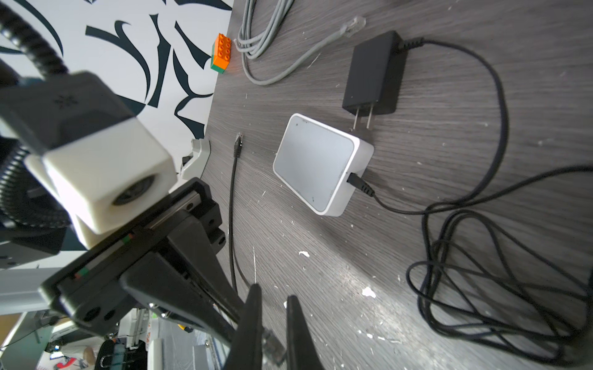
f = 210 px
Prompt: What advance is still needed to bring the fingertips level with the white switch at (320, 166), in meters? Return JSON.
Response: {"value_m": 0.115}

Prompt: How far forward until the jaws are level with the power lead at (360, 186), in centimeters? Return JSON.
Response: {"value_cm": 8.4}

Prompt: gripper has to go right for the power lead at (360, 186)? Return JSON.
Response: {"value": true}

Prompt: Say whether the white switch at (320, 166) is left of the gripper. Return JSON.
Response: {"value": false}

